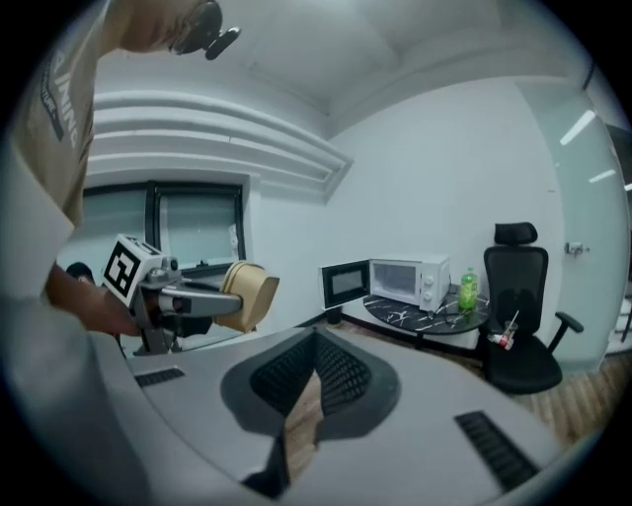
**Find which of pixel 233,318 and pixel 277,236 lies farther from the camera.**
Pixel 277,236 is deeper.

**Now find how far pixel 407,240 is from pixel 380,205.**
I'd say 0.45 m.

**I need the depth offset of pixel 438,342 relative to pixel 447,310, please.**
Pixel 438,342 is farther by 0.47 m.

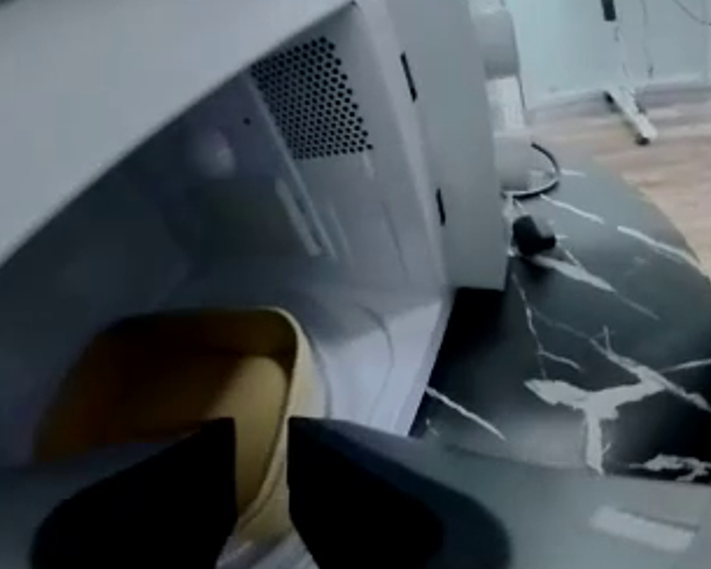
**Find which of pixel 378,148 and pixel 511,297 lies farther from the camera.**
Pixel 511,297 is deeper.

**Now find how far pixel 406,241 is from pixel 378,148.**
I'd say 0.06 m.

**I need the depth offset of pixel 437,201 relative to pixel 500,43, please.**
Pixel 437,201 is farther by 0.05 m.

